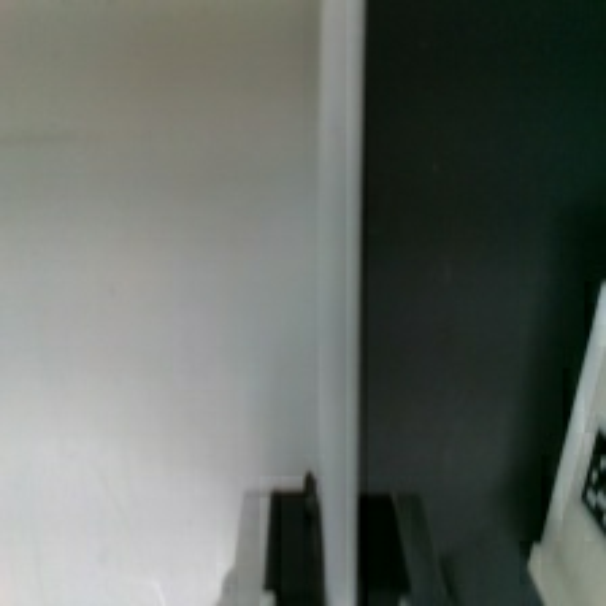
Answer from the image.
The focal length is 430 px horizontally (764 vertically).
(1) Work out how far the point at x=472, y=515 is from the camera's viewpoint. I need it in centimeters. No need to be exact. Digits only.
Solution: 21
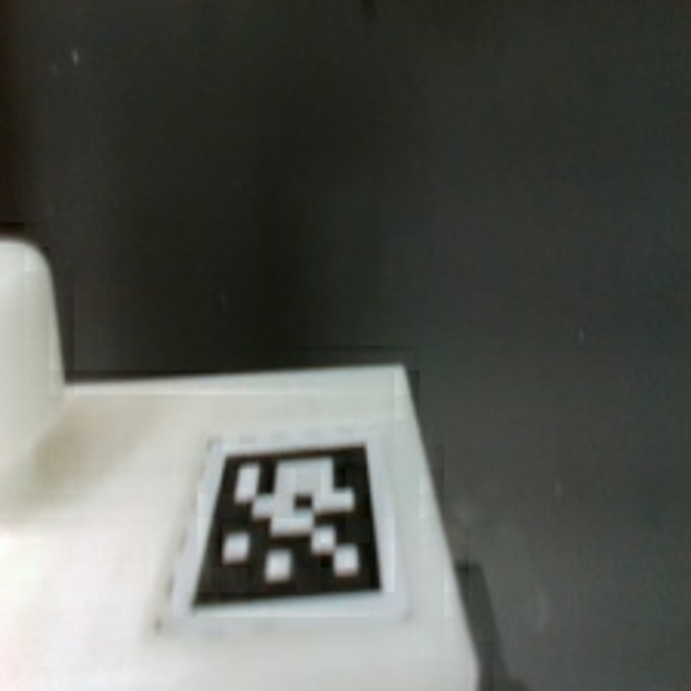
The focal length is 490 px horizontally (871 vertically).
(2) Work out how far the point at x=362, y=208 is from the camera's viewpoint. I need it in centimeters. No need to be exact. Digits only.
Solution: 13
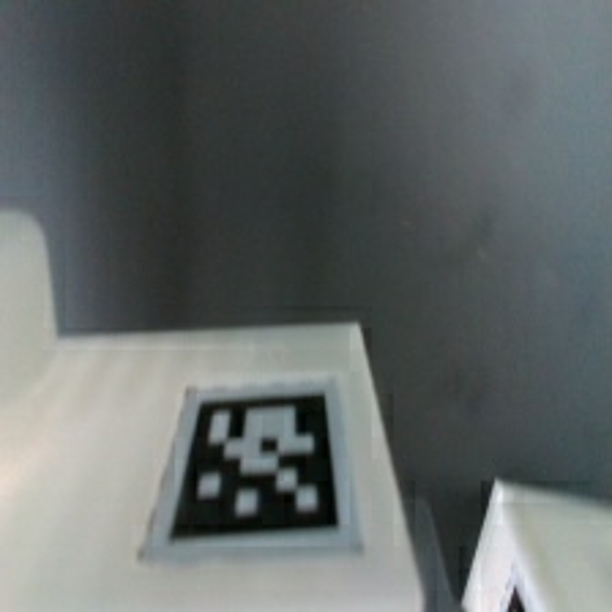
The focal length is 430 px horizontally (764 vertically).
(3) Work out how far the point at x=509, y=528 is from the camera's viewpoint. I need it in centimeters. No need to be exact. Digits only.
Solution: 17
